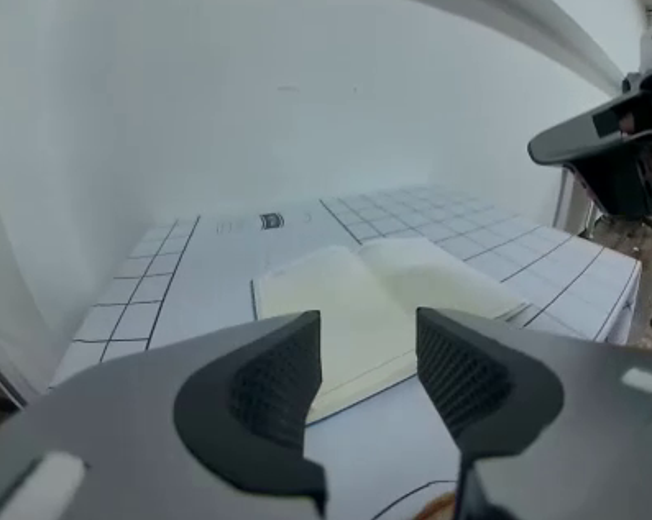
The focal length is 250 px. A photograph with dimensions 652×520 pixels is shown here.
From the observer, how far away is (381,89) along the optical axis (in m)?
0.532

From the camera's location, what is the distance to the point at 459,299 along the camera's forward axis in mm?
257

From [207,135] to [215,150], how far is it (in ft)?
0.123

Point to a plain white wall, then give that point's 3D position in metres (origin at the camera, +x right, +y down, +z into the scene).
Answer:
[263,76], at (-0.156, -0.394, 0.452)

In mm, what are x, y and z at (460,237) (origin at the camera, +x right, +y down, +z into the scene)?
(242, -34, 407)

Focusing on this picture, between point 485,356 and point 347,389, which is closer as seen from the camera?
point 485,356

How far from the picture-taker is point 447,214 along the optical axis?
50.3cm

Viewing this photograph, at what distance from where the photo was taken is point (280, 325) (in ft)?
0.295

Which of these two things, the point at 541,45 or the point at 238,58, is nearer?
the point at 238,58

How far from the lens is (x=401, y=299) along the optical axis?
273 millimetres

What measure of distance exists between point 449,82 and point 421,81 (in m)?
0.115

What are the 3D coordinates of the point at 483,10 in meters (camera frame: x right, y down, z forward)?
(0.510, -0.824, 0.448)

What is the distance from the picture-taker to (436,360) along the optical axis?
0.303ft

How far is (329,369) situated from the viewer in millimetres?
225

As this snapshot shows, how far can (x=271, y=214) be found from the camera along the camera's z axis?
22.05 inches

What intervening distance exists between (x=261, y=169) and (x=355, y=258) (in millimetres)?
348

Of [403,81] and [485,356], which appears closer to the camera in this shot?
[485,356]

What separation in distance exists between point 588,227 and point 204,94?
279.7 cm
